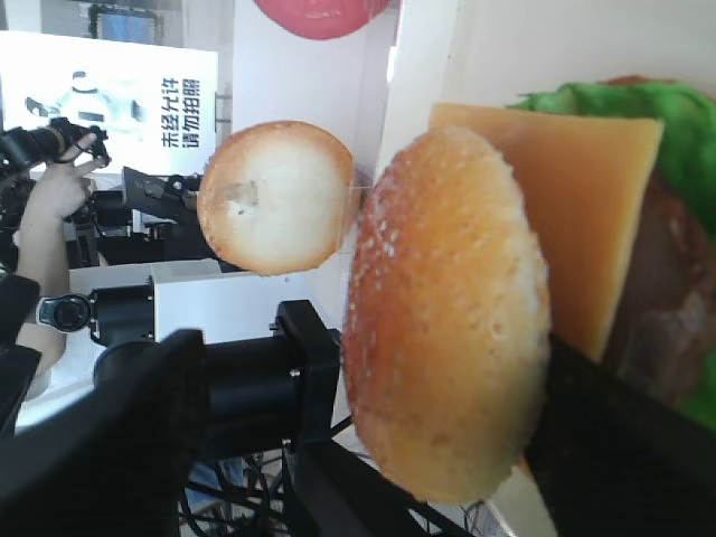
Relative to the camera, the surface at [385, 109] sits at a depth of 26 cm.
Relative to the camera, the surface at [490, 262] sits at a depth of 10 cm.
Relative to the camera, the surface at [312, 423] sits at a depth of 47 cm.
